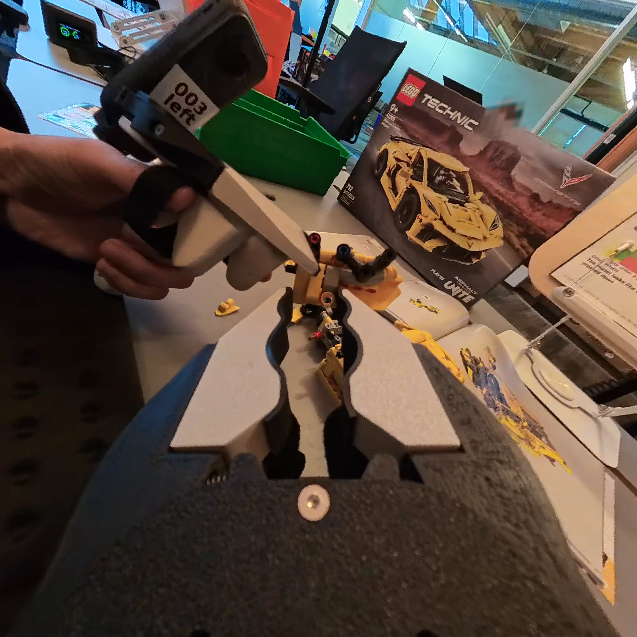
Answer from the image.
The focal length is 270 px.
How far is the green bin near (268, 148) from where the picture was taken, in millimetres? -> 481
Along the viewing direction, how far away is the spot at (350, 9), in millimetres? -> 4642
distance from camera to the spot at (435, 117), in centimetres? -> 47.6
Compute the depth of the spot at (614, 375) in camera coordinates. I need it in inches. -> 104.5
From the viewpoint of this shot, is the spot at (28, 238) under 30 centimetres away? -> yes
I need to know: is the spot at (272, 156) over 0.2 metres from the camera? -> yes
